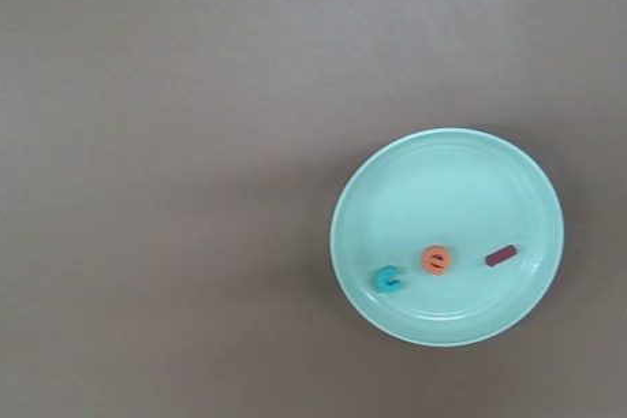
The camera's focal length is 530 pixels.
To fit around the green plate, the fingers should spread 197 millimetres.
From the lens, the green plate is about 462 millimetres away.
